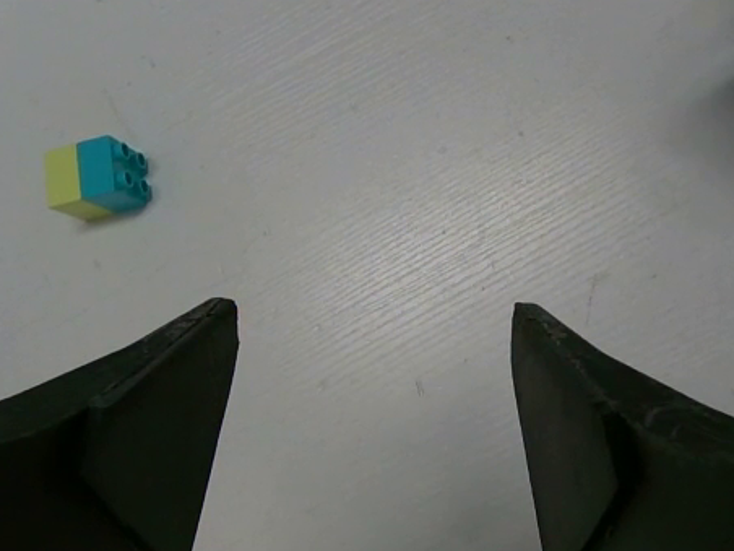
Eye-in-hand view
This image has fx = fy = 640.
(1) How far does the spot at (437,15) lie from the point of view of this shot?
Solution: Close to 34.2 centimetres.
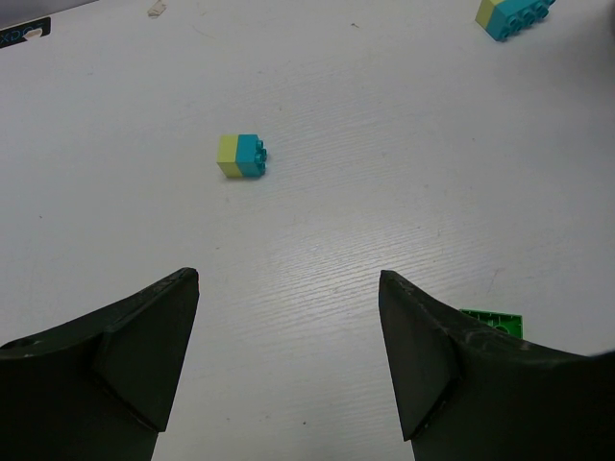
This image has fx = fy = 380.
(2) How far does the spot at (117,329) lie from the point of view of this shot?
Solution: Close to 8.6 centimetres.
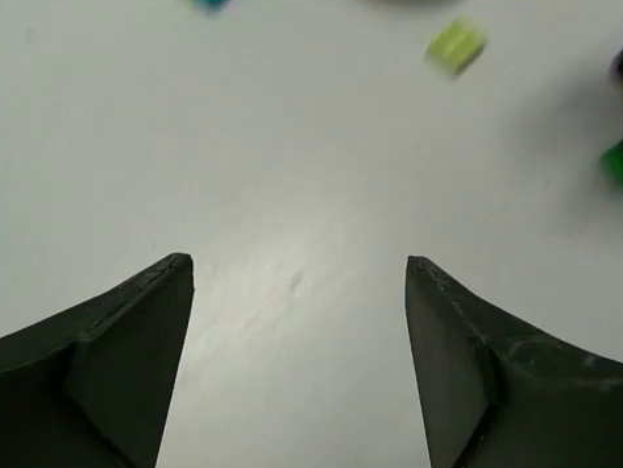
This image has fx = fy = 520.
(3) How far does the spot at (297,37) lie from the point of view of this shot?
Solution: Close to 45.4 centimetres.
